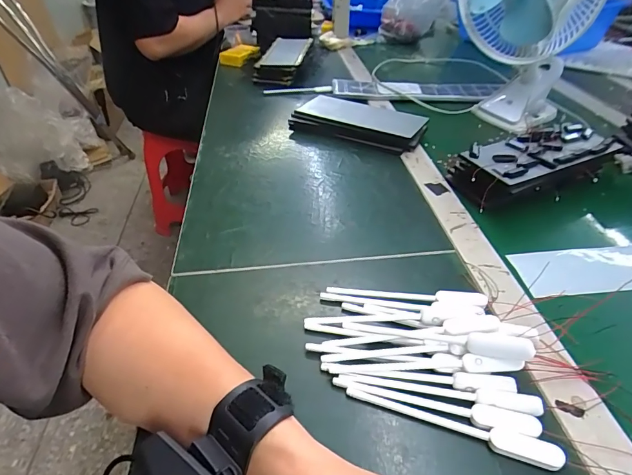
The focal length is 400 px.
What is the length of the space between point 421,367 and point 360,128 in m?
0.39

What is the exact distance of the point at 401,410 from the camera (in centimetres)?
29.1

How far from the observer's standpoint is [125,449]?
95.6 centimetres

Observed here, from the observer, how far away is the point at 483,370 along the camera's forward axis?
298mm

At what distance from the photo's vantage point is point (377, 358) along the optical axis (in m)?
0.32

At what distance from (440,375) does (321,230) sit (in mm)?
206

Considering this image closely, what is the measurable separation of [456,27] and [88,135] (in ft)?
5.51

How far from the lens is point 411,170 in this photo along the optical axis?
21.92 inches

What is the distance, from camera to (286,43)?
2.938ft

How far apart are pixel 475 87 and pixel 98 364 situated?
77.7 cm

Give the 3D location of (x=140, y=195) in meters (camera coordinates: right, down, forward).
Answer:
(-0.799, -0.192, 1.806)

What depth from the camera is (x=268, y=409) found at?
0.720ft

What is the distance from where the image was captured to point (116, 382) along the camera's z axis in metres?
0.26

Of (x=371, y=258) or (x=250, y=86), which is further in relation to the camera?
(x=250, y=86)

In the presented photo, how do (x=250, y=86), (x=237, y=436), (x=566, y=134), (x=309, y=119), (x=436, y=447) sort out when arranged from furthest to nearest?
(x=250, y=86) → (x=309, y=119) → (x=566, y=134) → (x=436, y=447) → (x=237, y=436)

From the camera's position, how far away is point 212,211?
0.48 metres

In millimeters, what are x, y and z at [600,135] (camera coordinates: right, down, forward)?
(371, -133, 519)

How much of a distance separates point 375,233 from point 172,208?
1199 mm

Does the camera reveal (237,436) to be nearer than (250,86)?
Yes

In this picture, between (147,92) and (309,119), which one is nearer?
(309,119)

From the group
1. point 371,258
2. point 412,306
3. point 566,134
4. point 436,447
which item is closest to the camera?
point 436,447

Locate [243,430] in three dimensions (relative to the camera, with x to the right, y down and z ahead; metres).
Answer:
(-0.039, 0.103, 0.213)

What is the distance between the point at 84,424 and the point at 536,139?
1.17 m
